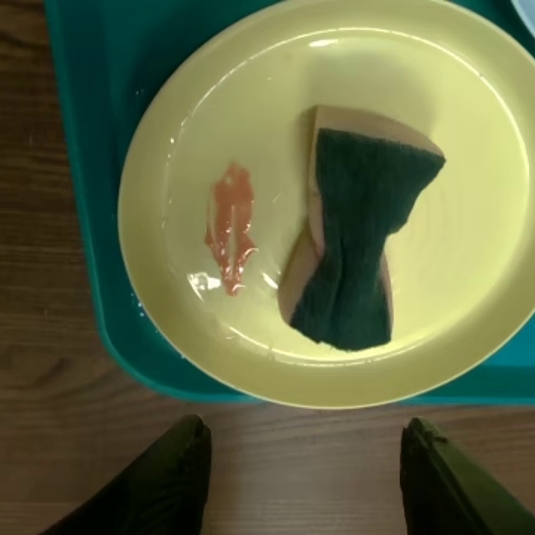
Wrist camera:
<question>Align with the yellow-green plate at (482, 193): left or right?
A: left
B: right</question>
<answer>B: right</answer>
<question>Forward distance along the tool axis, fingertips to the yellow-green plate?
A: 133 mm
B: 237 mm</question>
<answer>A: 133 mm</answer>
